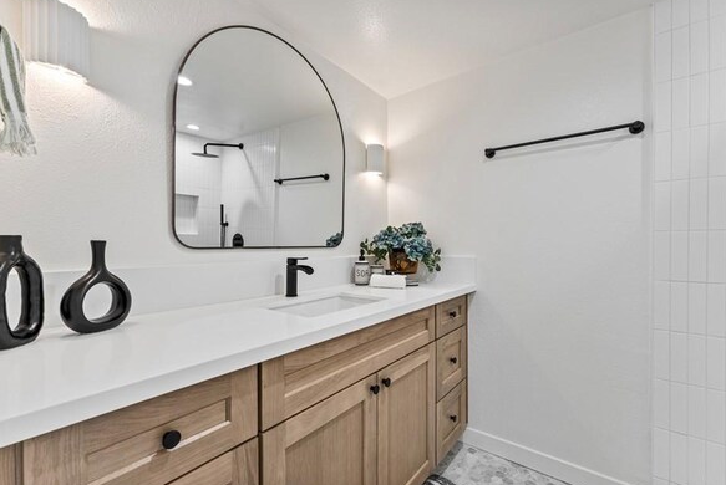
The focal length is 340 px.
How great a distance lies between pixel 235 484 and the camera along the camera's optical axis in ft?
2.39

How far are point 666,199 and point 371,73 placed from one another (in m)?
1.57

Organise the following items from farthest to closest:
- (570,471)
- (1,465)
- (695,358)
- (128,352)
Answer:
1. (570,471)
2. (695,358)
3. (128,352)
4. (1,465)

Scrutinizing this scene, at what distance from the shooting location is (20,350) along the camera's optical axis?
729mm

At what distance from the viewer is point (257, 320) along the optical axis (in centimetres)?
102

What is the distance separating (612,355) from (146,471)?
1.78 meters

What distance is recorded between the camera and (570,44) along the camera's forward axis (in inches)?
66.0

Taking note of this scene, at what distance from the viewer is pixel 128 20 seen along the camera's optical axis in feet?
3.67

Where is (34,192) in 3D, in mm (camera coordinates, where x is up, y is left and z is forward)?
(138, 905, 925)

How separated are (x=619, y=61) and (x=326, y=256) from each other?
5.37 feet

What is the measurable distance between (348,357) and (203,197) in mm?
826

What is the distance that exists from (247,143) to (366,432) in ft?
4.01

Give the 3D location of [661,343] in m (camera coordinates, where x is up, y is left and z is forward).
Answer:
(-0.42, -1.24, 1.42)

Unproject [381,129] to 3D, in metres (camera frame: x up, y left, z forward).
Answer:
(0.75, -0.12, 2.29)

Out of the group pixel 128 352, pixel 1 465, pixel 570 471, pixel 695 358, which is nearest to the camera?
pixel 1 465

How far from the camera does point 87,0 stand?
1025mm

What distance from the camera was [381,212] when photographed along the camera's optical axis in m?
2.27

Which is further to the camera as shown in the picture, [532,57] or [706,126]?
[532,57]

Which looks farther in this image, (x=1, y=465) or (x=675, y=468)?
(x=675, y=468)

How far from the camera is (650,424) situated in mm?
1439

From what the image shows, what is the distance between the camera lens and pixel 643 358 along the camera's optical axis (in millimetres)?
1463

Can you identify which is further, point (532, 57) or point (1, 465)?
point (532, 57)

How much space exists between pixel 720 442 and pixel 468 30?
2.00 meters
